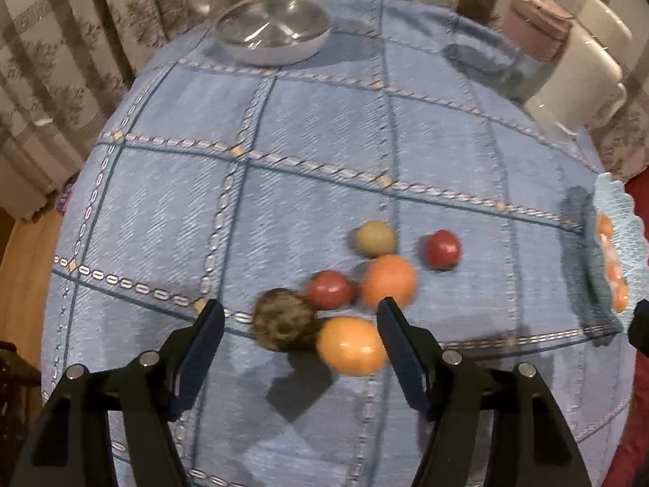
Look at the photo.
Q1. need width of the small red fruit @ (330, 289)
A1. 2.9 centimetres.

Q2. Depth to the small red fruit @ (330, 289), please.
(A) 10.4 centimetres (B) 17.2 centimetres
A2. B

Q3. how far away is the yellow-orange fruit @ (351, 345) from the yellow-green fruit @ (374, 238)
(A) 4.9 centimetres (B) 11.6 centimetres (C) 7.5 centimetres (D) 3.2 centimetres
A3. C

